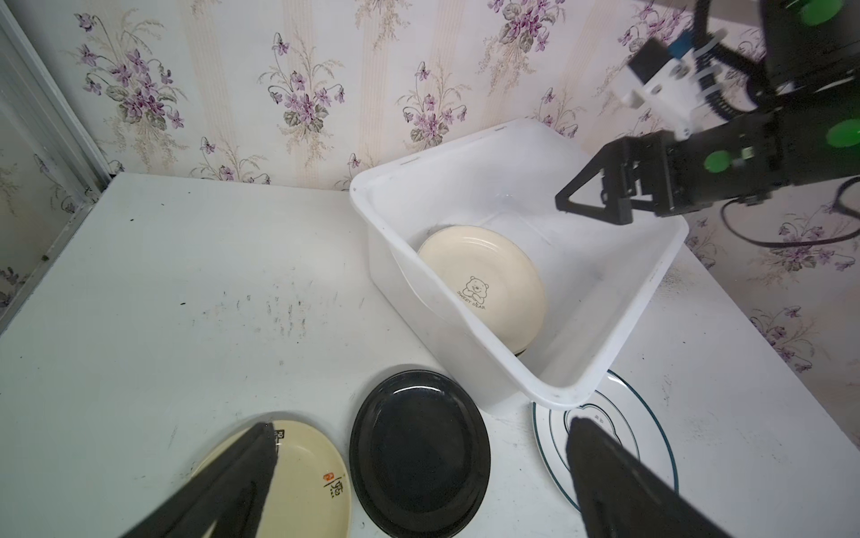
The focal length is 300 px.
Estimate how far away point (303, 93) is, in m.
0.478
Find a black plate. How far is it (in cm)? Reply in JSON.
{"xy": [419, 454], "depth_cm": 32.5}
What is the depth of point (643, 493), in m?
0.065
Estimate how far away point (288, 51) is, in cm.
44.2
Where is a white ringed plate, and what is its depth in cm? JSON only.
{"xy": [619, 419], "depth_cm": 40.0}
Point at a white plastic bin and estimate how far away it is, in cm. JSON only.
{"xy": [372, 219], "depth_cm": 32.0}
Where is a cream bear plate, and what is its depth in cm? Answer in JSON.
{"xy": [482, 284], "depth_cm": 46.9}
